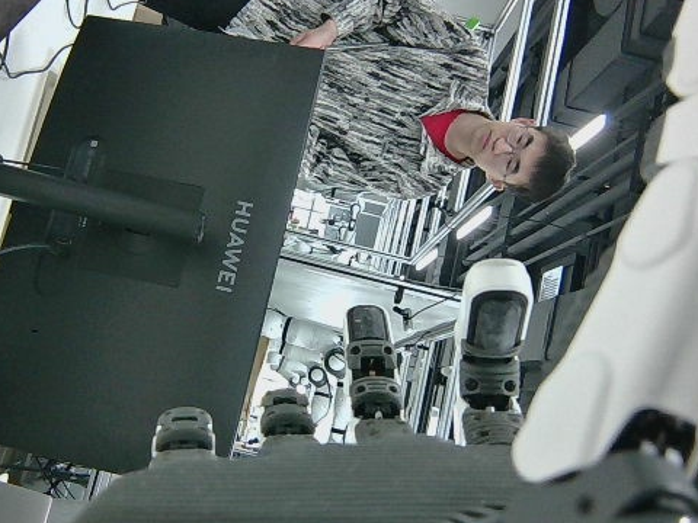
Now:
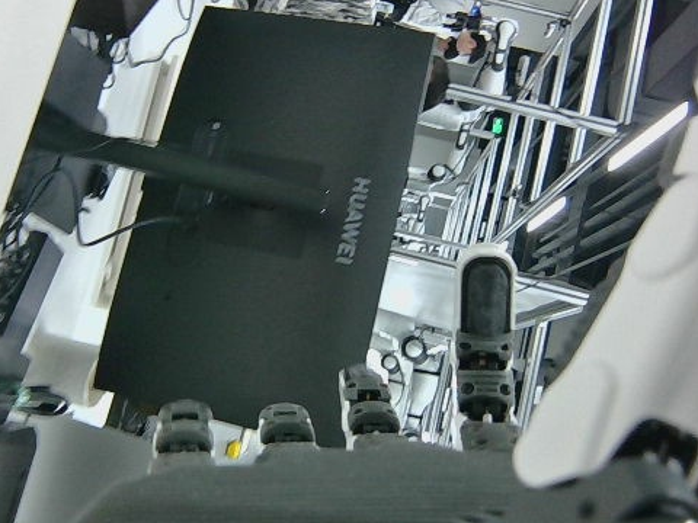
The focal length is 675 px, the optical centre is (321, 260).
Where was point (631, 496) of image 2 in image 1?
on the gripper
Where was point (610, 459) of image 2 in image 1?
on the gripper
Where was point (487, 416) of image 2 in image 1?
on the gripper
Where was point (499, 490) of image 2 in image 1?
on the gripper
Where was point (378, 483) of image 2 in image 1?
on the gripper
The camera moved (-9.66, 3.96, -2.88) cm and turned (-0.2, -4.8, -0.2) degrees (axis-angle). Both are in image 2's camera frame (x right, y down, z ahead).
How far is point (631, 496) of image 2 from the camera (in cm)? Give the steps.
Same point in image 1: it moves with the camera, so can't triangulate
Depth by eye ≈ 7.6 cm
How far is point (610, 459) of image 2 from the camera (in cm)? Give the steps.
Same point in image 1: it moves with the camera, so can't triangulate
Depth by eye ≈ 8.3 cm
